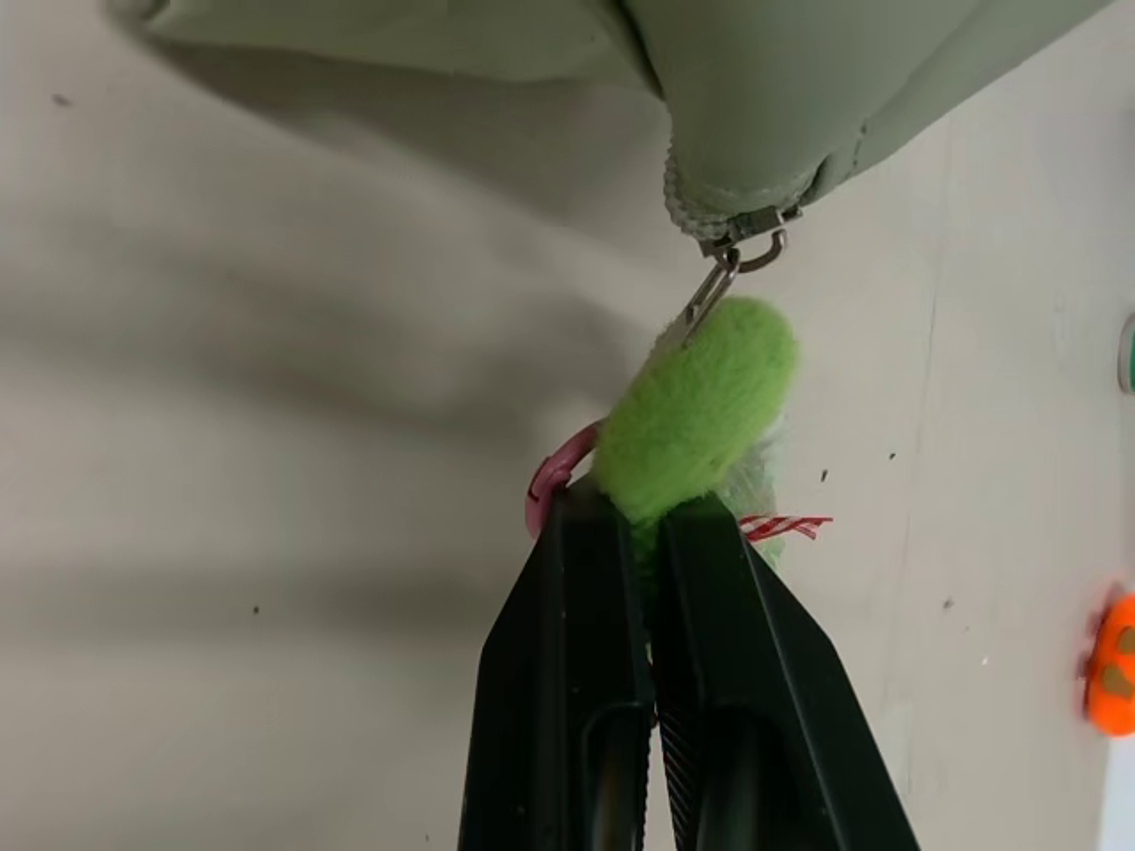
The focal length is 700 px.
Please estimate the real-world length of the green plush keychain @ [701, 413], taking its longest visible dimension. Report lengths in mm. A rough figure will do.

29

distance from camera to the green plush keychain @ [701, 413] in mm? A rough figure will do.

78

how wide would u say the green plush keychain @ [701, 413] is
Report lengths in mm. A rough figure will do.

15

